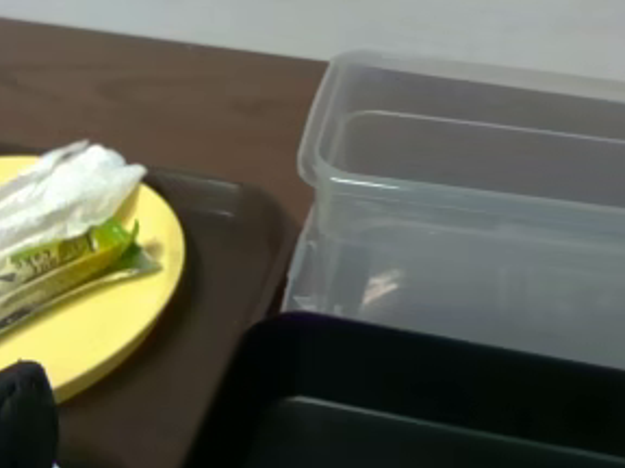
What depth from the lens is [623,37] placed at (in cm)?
55.0

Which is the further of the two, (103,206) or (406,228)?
(103,206)

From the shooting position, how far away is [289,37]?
0.603 metres

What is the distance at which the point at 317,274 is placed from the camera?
337 mm

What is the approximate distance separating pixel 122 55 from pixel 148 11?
0.051 meters

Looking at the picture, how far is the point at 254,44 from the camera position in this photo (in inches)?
24.11

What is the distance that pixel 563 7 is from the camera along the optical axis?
1.788ft

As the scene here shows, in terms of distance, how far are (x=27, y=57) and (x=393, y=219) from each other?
422 millimetres

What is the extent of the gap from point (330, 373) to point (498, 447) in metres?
0.076

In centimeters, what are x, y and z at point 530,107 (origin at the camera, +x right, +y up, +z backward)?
(11.5, 6.7, -35.7)

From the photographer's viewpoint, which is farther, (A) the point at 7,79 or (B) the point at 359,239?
(A) the point at 7,79

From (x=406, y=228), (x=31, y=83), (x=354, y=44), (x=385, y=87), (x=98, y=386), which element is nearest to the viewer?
(x=406, y=228)

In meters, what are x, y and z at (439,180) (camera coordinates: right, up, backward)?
(0.072, 0.030, -0.392)

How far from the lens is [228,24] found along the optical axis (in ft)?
1.988

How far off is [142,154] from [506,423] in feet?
0.952

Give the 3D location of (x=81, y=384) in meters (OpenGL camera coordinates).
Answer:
(-0.092, -0.060, -0.302)

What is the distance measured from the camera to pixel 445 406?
29.8 cm

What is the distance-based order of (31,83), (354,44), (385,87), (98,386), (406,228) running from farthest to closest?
(354,44) > (31,83) > (385,87) > (98,386) > (406,228)

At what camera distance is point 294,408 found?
12.13 inches

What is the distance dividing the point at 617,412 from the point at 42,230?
0.273 meters

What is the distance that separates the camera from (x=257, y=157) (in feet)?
1.560

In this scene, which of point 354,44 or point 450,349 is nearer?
point 450,349

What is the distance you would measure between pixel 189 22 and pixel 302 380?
0.403 metres
